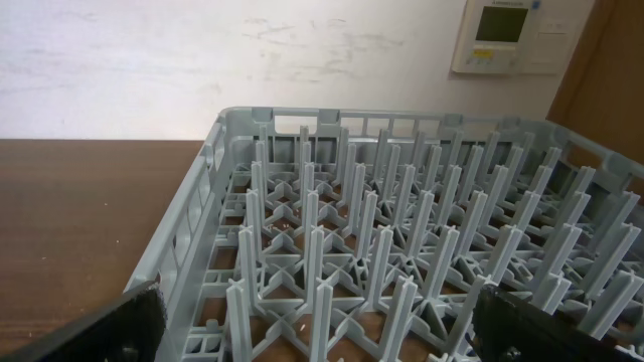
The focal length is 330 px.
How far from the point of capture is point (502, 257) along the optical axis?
0.957 feet

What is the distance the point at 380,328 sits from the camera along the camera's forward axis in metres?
0.28

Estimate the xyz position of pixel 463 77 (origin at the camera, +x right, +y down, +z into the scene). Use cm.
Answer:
(27.4, -19.3, 61.6)

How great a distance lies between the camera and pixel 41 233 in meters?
0.36

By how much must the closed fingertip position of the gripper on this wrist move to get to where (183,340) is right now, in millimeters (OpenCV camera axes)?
(-99, 83, 144)

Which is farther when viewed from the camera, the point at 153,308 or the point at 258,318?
the point at 258,318

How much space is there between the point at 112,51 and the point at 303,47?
12.13 inches

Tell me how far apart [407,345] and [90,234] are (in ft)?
1.16

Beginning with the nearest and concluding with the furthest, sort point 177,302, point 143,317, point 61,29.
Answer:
point 143,317, point 177,302, point 61,29

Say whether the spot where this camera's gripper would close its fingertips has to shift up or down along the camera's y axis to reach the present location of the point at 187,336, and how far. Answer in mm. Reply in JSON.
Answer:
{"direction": "down", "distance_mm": 83}

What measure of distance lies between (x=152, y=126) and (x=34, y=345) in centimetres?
59.4

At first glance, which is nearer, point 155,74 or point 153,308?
point 153,308

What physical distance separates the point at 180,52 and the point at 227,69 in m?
0.08

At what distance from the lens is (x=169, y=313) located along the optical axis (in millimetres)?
212

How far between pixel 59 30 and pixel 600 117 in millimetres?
921

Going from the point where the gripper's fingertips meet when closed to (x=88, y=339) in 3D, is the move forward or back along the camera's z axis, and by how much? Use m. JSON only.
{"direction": "back", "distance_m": 0.030}

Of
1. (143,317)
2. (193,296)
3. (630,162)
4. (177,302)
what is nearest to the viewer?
(143,317)

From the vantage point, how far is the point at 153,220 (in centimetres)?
39.6

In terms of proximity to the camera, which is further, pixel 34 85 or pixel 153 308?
pixel 34 85

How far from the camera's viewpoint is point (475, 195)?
11.83 inches

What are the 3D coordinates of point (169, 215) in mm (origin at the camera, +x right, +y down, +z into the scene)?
(-107, 26, 232)

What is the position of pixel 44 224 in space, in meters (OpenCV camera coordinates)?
(-0.320, 0.053, 0.377)

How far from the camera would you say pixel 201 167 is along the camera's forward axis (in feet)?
0.98

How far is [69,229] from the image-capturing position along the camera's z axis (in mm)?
371

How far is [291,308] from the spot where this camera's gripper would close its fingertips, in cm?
20.0

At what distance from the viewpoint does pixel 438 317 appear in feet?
0.89

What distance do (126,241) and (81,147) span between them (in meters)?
0.30
